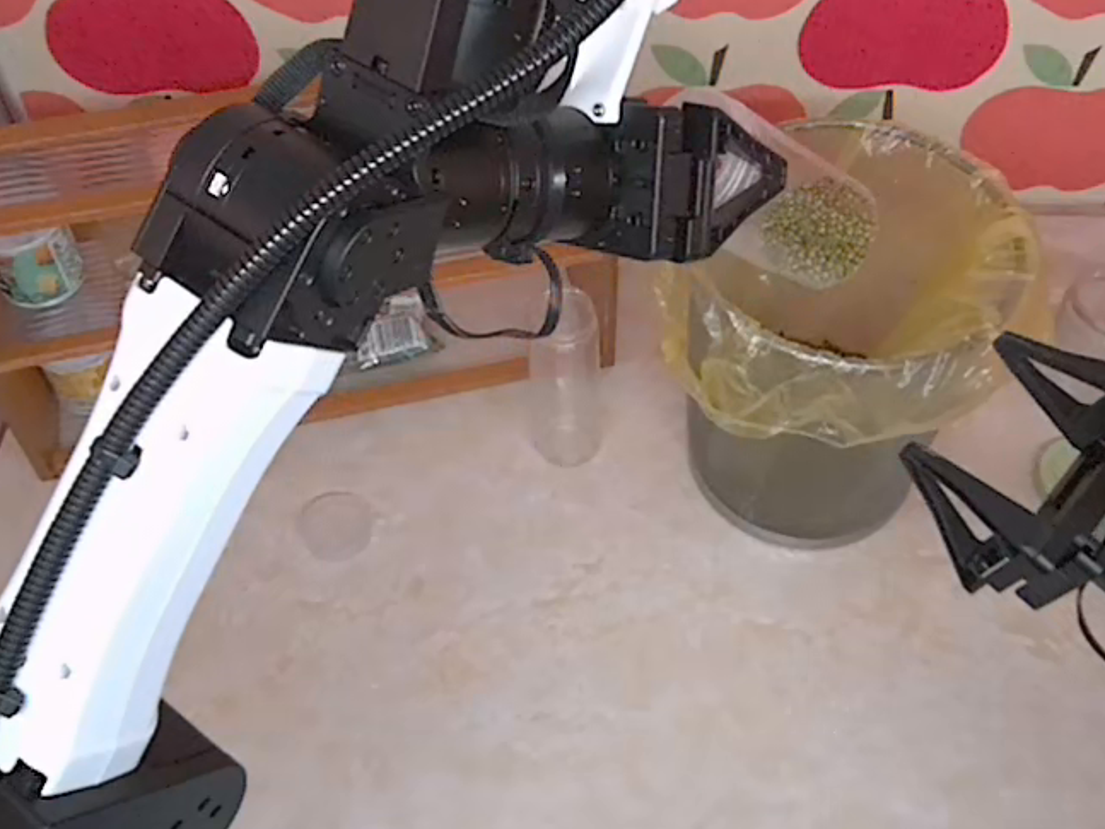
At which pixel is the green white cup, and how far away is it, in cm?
(40, 269), 92.8 cm
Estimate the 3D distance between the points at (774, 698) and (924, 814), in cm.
12.7
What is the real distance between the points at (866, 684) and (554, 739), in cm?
23.5
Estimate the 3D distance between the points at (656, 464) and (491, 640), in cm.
20.9
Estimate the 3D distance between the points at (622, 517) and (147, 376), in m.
0.649
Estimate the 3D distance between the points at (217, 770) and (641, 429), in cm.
61.5
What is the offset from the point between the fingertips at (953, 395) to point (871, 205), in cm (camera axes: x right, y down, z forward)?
-4.0, -9.9, 1.1
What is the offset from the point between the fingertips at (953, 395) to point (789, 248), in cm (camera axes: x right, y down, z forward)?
-8.0, -7.7, 2.2
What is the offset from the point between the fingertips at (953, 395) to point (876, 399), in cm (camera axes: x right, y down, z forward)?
-0.5, 0.9, 14.0
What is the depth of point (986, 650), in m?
0.948
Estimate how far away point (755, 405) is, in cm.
82.7
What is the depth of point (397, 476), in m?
1.047
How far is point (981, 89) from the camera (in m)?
1.167
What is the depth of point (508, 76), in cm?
39.9
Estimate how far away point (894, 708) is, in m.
0.916
